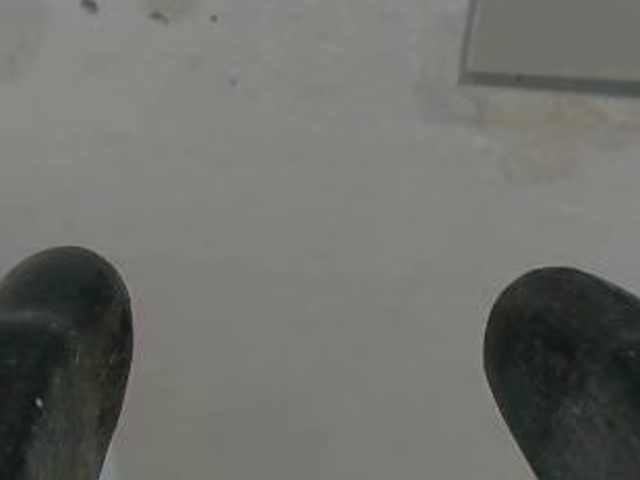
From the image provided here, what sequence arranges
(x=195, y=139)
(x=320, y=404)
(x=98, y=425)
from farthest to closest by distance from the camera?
(x=320, y=404) > (x=195, y=139) > (x=98, y=425)

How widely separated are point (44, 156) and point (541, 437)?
0.388 meters

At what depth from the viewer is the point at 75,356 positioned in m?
0.077

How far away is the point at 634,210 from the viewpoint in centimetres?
43.6

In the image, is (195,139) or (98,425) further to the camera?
(195,139)

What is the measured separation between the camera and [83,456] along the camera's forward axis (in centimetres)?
8.2

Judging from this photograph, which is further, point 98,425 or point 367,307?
point 367,307

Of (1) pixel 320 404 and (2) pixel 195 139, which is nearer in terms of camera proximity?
(2) pixel 195 139

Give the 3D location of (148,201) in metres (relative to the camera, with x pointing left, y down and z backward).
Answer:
(0.091, -0.021, -0.446)

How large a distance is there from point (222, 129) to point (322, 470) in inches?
8.57

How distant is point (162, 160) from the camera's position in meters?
0.436

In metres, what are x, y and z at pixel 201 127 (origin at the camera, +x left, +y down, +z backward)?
(0.060, -0.058, -0.427)

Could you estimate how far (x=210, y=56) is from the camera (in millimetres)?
412

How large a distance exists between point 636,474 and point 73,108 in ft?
1.295

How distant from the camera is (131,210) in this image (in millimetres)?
448

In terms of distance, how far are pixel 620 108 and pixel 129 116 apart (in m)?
0.240

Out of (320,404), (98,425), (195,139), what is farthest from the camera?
(320,404)

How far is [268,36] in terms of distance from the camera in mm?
407

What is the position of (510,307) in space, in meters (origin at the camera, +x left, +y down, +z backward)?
(-0.022, 0.008, -0.102)

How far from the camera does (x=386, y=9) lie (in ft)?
1.308

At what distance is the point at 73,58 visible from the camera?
1.364 feet

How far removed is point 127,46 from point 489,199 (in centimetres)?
19.8

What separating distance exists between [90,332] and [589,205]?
38.7cm
